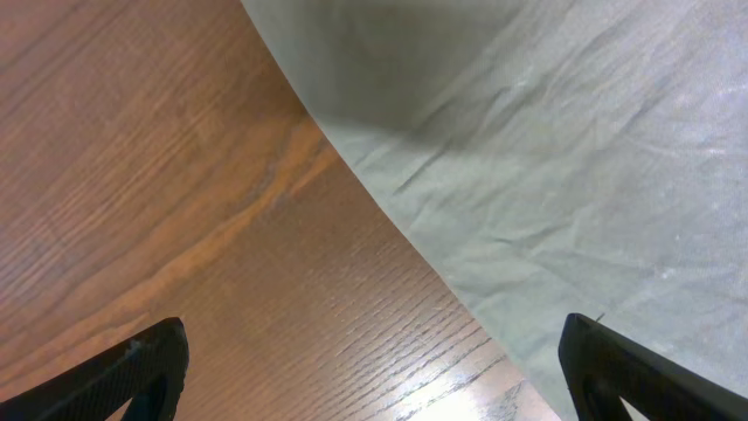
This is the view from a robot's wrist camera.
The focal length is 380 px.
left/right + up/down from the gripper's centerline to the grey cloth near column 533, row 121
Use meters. right 0.089 / up 0.029
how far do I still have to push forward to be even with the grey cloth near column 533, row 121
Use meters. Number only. 0.140
